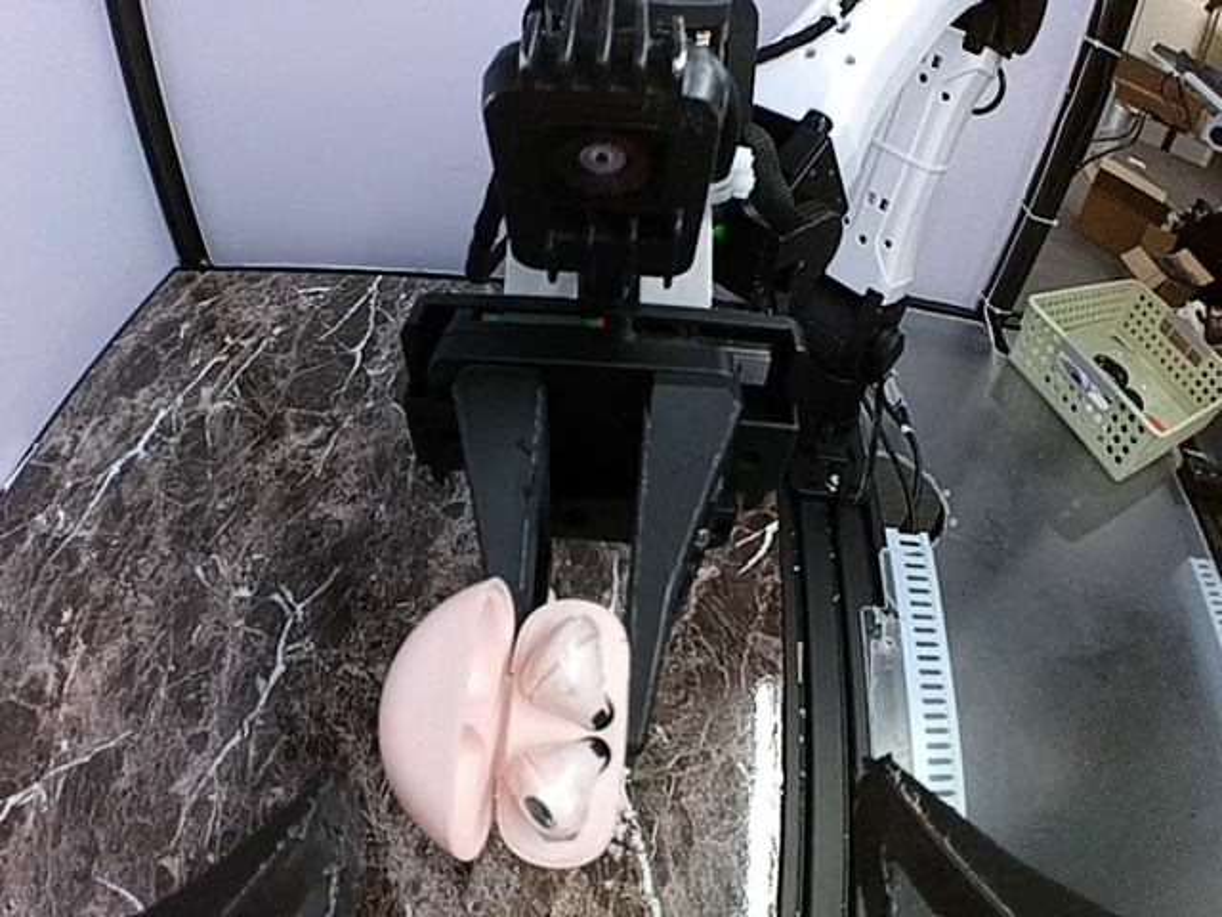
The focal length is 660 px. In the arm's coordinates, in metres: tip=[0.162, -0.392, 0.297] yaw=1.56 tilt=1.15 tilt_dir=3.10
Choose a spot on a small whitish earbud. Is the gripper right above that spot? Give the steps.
Small whitish earbud: pixel (548, 778)
Where the gripper would land: (608, 814)
Gap right in the image ≈ -0.009 m
Gap up in the image ≈ 0.004 m
Image right, in the arm's axes = (cos(yaw), sin(yaw)) = (cos(1.56), sin(1.56)) = (0.011, 1.000)
Image up, in the arm's axes = (-sin(yaw), cos(yaw)) = (-1.000, 0.011)
Move = gap right * image right + gap up * image up = -0.009 * (0.011, 1.000) + 0.004 * (-1.000, 0.011) = (-0.004, -0.009) m
Goal = tip + move = (0.162, -0.392) + (-0.004, -0.009) = (0.158, -0.401) m
Distance to move = sqrt((-0.004)^2 + (-0.009)^2) = 0.010 m
Lined up (within 0.02 m)? 0.010 < 0.02, so yes
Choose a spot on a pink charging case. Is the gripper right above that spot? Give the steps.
Pink charging case: pixel (455, 717)
Where the gripper would land: (608, 814)
Gap right in the image ≈ -0.023 m
Gap up in the image ≈ 0.011 m
Image right, in the arm's axes = (cos(yaw), sin(yaw)) = (cos(1.56), sin(1.56)) = (0.011, 1.000)
Image up, in the arm's axes = (-sin(yaw), cos(yaw)) = (-1.000, 0.011)
Move = gap right * image right + gap up * image up = -0.023 * (0.011, 1.000) + 0.011 * (-1.000, 0.011) = (-0.011, -0.023) m
Goal = tip + move = (0.162, -0.392) + (-0.011, -0.023) = (0.151, -0.415) m
Distance to move = sqrt((-0.011)^2 + (-0.023)^2) = 0.025 m
Lined up (within 0.02 m)? 0.025 >= 0.02, so no
